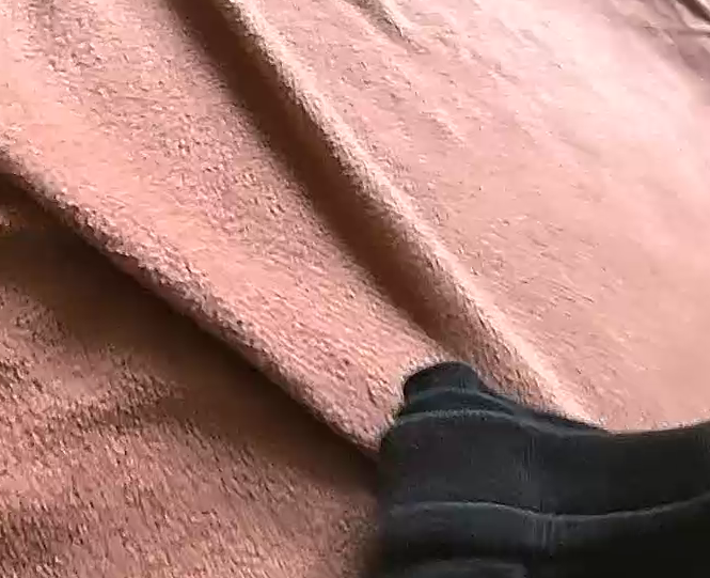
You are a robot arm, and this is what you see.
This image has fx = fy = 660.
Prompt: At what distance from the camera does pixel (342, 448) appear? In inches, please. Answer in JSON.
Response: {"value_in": 4.6}

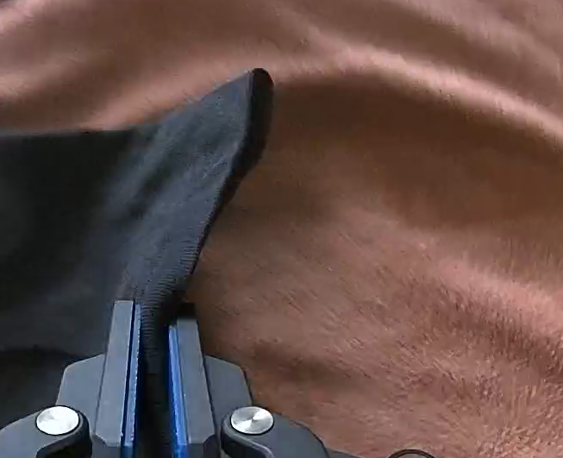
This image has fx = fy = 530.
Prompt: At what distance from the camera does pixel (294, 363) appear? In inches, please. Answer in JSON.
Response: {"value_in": 5.6}

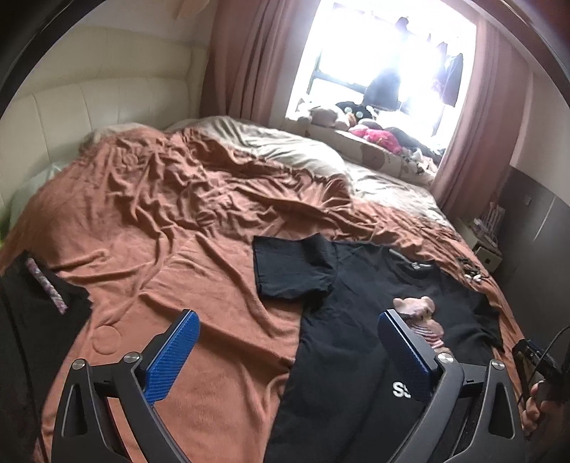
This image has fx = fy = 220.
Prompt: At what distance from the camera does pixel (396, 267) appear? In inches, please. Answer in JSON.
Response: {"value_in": 21.4}

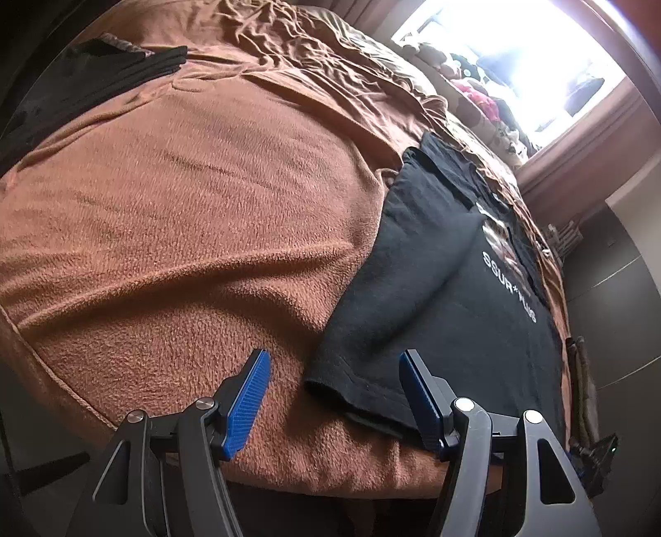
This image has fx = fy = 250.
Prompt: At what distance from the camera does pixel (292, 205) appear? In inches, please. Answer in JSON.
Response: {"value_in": 7.0}

